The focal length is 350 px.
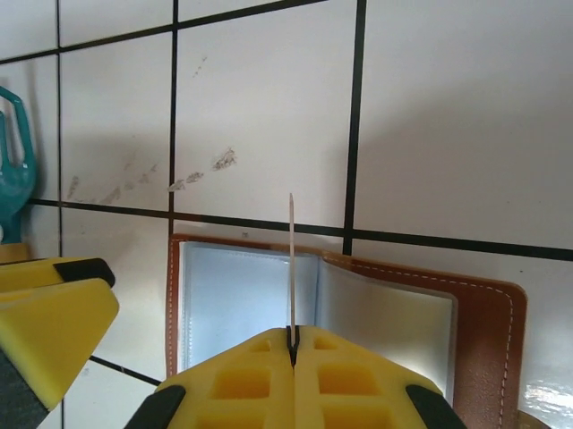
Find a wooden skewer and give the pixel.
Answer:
(291, 259)

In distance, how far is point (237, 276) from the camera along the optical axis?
0.167 m

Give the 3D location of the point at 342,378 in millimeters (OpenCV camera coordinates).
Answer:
(11, 32, 71)

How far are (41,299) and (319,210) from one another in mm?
106

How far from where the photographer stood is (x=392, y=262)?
14.4 cm

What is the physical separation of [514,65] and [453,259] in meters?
0.071

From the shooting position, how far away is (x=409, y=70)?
13.6cm

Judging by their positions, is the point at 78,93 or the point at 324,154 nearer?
the point at 324,154

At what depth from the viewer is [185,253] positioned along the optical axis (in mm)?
189

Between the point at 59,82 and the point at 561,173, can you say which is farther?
the point at 59,82

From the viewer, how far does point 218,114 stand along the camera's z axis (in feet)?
0.580

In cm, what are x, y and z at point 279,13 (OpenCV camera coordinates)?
(-0.3, -9.3, 15.9)

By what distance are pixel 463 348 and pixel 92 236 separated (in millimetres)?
215

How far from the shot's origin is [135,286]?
210mm

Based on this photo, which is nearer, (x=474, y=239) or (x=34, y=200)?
(x=474, y=239)

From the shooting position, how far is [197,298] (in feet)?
0.604

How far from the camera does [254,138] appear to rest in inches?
6.63

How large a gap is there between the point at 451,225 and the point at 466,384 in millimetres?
59
